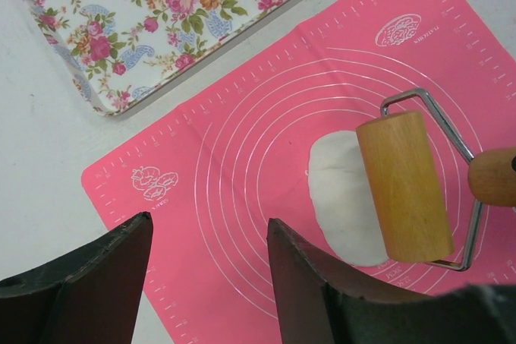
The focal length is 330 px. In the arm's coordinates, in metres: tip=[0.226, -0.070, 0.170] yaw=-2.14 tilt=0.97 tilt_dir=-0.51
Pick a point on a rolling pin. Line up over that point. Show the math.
Rolling pin: at (391, 137)
Spot straight below the gripper: (230, 217)
Gap right in the image ≈ 0.104 m
Gap up in the image ≈ 0.051 m
Image right, in the arm's axes = (cos(yaw), sin(yaw)) = (cos(-2.14), sin(-2.14)) = (-0.539, -0.842)
Image up, in the arm's axes = (-sin(yaw), cos(yaw)) = (0.842, -0.539)
Move = gap right × image right + gap up × image up = 0.104 × (-0.539, -0.842) + 0.051 × (0.842, -0.539) = (-0.013, -0.115) m
New position = tip + move = (0.226, -0.070) + (-0.013, -0.115) = (0.213, -0.185) m
Distance to move = √((-0.013)² + (-0.115)²) = 0.116 m
Lined up before moving (within 0.02 m)? 0.116 ≥ 0.02, so no
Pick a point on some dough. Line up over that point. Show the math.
Dough: at (338, 181)
Spot straight below the gripper: (230, 217)
Gap right in the image ≈ 0.099 m
Gap up in the image ≈ 0.034 m
Image right, in the arm's axes = (cos(yaw), sin(yaw)) = (cos(-2.14), sin(-2.14)) = (-0.539, -0.842)
Image up, in the arm's axes = (-sin(yaw), cos(yaw)) = (0.842, -0.539)
Move = gap right × image right + gap up × image up = 0.099 × (-0.539, -0.842) + 0.034 × (0.842, -0.539) = (-0.025, -0.102) m
New position = tip + move = (0.226, -0.070) + (-0.025, -0.102) = (0.201, -0.172) m
Distance to move = √((-0.025)² + (-0.102)²) = 0.105 m
Lined up before moving (within 0.02 m)? 0.105 ≥ 0.02, so no
